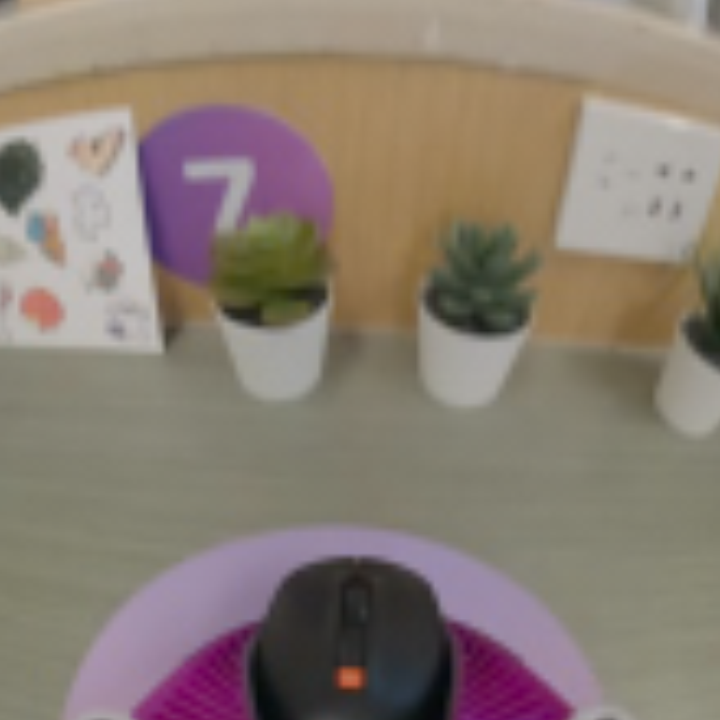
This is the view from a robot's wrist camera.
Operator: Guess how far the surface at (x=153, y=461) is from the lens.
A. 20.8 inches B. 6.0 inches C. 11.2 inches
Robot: C. 11.2 inches
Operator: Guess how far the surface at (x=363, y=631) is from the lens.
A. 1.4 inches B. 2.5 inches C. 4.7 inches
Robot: C. 4.7 inches
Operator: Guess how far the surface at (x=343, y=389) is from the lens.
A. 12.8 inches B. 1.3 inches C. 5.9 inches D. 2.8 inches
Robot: A. 12.8 inches
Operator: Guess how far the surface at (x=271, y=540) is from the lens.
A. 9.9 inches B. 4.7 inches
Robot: A. 9.9 inches
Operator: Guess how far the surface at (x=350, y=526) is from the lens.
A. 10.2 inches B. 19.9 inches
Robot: A. 10.2 inches
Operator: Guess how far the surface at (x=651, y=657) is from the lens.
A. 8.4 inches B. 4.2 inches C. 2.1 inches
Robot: A. 8.4 inches
